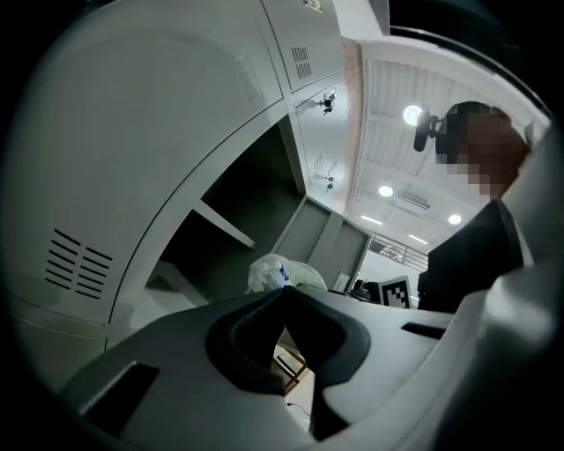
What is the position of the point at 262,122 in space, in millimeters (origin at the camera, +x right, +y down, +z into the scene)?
(-33, -157, 174)

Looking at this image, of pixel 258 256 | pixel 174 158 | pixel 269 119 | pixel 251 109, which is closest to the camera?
pixel 174 158

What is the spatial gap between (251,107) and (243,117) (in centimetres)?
2.2

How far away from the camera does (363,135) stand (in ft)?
9.94

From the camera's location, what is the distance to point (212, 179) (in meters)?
0.15

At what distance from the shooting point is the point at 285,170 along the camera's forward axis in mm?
362

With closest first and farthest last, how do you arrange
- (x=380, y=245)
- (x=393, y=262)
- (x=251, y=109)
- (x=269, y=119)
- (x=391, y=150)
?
(x=251, y=109), (x=269, y=119), (x=391, y=150), (x=393, y=262), (x=380, y=245)

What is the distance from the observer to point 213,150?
136 mm

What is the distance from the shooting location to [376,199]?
449.7 centimetres

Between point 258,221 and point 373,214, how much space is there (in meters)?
6.10

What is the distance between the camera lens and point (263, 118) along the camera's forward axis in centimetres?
17.3

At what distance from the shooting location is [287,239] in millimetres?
388

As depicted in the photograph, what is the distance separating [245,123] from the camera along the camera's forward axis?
0.503ft

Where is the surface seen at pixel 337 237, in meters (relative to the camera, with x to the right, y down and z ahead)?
(0.167, 0.040, 0.398)

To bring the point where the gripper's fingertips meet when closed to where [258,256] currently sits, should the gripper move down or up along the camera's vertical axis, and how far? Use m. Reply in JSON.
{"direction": "down", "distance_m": 0.038}

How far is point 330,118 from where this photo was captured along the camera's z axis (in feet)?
1.16

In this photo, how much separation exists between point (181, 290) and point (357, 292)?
0.41 m

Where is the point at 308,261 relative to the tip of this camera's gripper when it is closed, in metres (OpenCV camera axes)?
(0.063, 0.049, 0.252)

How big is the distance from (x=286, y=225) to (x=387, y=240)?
6014 millimetres

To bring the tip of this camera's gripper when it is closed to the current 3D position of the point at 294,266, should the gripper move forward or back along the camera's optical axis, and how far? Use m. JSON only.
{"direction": "forward", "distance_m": 0.131}

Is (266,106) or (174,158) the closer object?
(174,158)

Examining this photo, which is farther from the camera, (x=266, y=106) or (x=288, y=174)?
(x=288, y=174)

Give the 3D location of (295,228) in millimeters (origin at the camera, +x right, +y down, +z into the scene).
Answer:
(37, 12, 398)

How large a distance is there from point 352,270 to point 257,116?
0.44 metres

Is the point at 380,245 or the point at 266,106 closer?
the point at 266,106

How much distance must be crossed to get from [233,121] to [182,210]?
0.13m

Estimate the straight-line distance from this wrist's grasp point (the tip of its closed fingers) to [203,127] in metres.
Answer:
0.19
